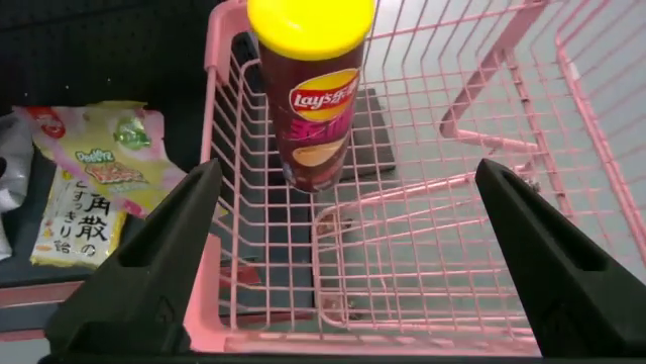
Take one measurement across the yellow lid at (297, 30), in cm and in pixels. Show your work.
Real size ≈ 6.2 cm
Edge pixels: (254, 30), (367, 30)
Apparent size = 367 - 254 = 113 px
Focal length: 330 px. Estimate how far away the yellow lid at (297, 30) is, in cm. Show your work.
Depth = focal length * real size / apparent size = 330 * 6.2 / 113 = 18.1 cm
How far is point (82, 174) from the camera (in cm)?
38.3
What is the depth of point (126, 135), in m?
0.324
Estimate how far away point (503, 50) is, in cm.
45.2
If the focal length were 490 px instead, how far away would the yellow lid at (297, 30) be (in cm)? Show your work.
Depth = focal length * real size / apparent size = 490 * 6.2 / 113 = 26.9 cm
